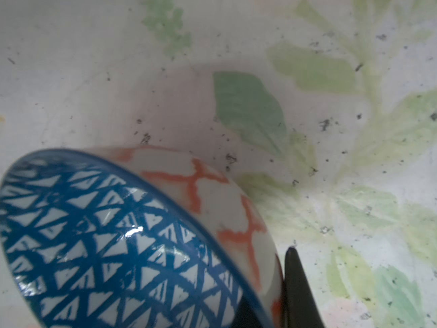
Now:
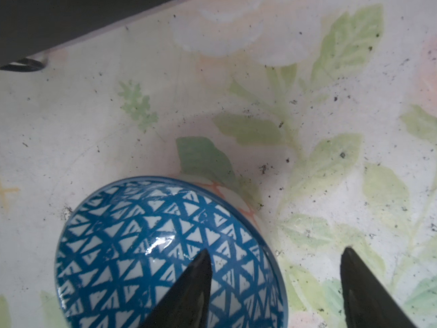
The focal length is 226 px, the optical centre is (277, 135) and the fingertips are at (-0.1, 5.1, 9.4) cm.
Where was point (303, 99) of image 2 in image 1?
[396, 35]
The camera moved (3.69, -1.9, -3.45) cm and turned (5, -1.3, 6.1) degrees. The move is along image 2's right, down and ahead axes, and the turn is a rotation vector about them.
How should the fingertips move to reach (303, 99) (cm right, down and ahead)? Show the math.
Same point in image 1: (396, 35)
Lens distortion: small
Without the rotation = (396, 35) rotated by (-5, 1.3, -6.1) degrees = (388, 45)
Parallax in x = 388 - 303 = 85 px
Pixels from centre = 388 - 277 = 111 px
Depth = (focal length · move right - pixels from centre · move ahead) / parallax = (226 · 3.69 - 111 · (-3.45)) / 85 = (833.94 - (-382.95)) / 85 = 1216.89 / 85 = 14.3 cm
Right of the camera ≈ 1.7 cm
Down from the camera ≈ -2.1 cm
Offset = (right, down, depth) - fingertips = (1.7, -2.1, 14.3) - (-0.1, 5.1, 9.4) = (1.8, -7.2, 4.9) cm
Between the fingers? no
